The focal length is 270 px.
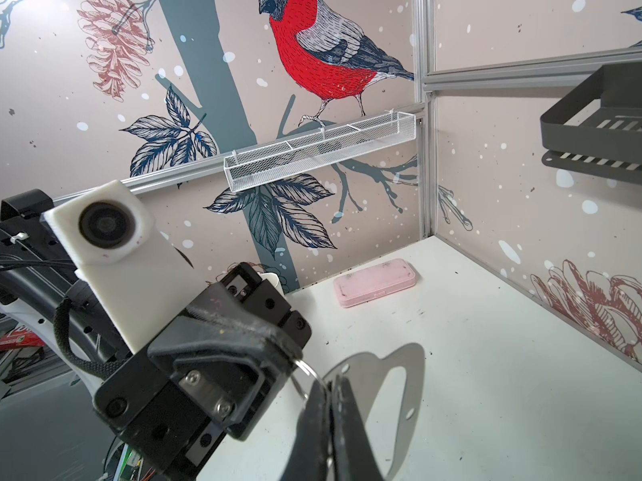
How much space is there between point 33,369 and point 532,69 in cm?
127.8

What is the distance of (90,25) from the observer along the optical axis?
19.33 inches

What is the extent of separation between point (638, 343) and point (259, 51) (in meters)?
0.873

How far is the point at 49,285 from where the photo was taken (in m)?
0.262

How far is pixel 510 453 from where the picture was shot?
14.65 inches

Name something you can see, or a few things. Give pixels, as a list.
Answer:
- key ring (302, 366)

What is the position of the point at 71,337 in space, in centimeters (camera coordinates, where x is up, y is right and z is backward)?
(-8.7, -23.9, -26.9)

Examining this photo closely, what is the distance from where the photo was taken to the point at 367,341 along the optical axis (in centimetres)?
57.7

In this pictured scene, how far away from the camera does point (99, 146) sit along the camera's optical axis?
566 millimetres

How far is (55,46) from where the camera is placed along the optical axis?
1.604 ft

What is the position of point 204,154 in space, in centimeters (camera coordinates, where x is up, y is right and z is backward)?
(18.5, -26.6, -62.7)

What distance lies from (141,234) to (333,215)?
66.1 cm

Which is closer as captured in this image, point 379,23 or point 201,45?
point 201,45

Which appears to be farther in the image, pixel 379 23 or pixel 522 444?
pixel 379 23

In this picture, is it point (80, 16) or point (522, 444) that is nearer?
point (522, 444)

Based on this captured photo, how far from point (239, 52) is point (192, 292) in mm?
569

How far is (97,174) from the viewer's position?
1.911 feet

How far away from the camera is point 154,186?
1.926 feet
